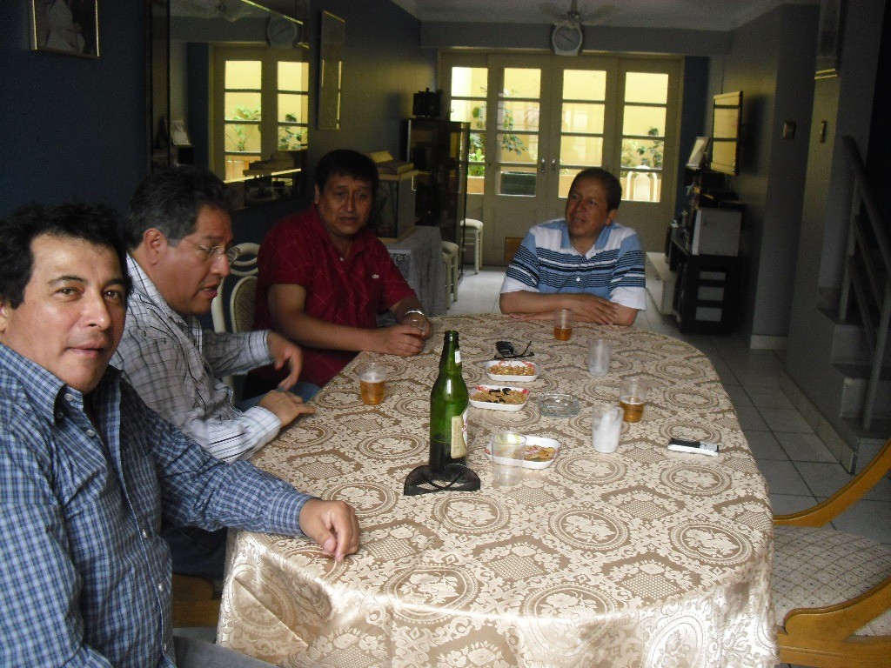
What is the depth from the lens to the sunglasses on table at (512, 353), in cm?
244.9
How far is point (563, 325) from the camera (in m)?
2.66
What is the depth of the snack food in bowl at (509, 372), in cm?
220.9
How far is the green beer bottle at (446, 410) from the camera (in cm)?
156.9
